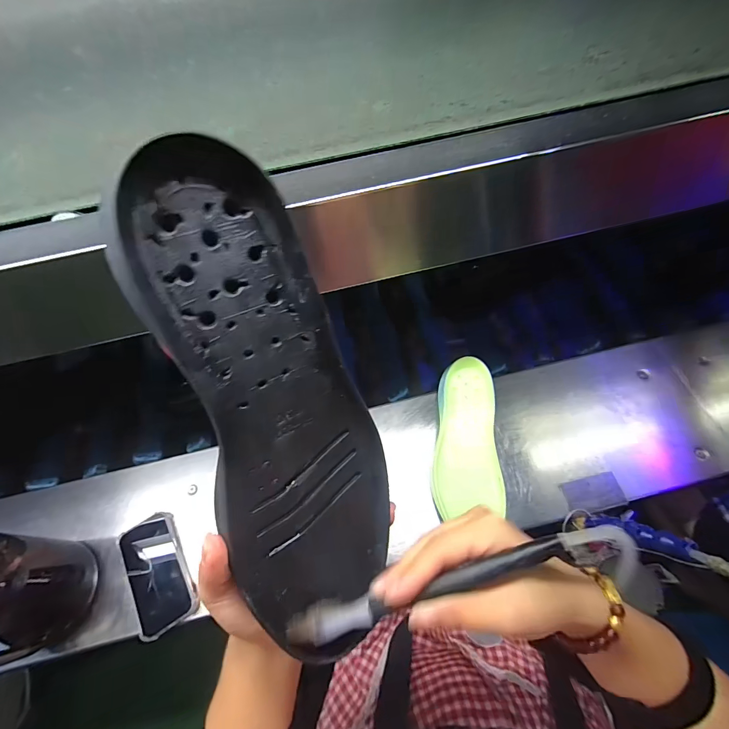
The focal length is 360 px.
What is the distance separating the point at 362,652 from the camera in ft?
1.383

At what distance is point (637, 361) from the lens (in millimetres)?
662

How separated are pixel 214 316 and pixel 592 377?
0.654m

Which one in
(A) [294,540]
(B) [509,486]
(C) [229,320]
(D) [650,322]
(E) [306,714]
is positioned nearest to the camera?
(C) [229,320]

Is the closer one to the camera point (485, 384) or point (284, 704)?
point (284, 704)

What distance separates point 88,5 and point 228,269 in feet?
2.136

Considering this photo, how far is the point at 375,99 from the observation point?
1.100 feet

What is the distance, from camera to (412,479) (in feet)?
1.913

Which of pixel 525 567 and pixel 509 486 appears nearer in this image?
pixel 525 567

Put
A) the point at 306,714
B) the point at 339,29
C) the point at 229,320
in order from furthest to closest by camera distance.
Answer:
the point at 339,29 > the point at 306,714 > the point at 229,320

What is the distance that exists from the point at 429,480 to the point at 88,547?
0.519m

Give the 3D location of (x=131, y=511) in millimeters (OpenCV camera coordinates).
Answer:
(-376, 236, 586)

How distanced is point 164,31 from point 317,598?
2.114 feet

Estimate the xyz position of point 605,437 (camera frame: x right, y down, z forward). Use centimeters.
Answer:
(39.4, 11.9, 59.5)

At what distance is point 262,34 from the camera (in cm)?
42.9

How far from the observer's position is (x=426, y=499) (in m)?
0.568

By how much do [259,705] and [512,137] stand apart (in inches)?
17.63

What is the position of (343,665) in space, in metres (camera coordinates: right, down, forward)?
(-0.024, 0.349, 0.422)

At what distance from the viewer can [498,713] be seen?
342 mm

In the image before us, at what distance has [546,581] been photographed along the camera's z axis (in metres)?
0.213

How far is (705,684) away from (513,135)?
408mm

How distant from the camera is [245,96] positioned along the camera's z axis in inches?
14.13

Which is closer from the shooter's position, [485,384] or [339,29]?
[339,29]
